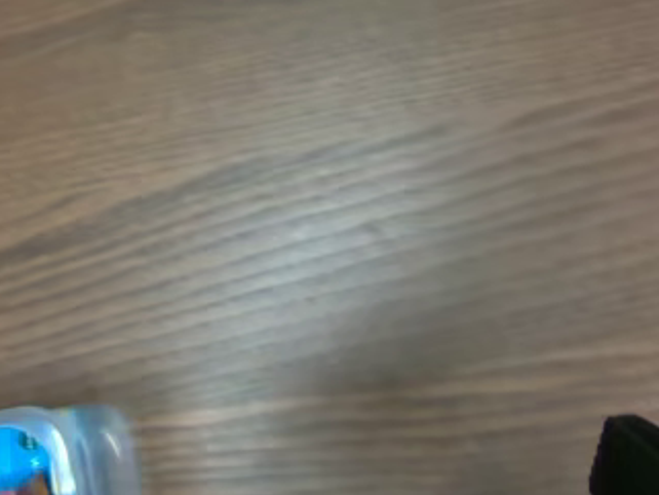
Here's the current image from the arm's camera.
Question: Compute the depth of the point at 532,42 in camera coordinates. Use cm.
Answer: 34.1

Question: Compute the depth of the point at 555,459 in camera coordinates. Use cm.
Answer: 32.3

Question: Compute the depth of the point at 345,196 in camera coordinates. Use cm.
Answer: 33.7

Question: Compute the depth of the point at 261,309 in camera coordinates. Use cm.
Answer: 33.3

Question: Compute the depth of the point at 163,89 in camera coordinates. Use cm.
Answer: 34.4

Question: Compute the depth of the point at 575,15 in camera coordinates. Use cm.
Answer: 34.2

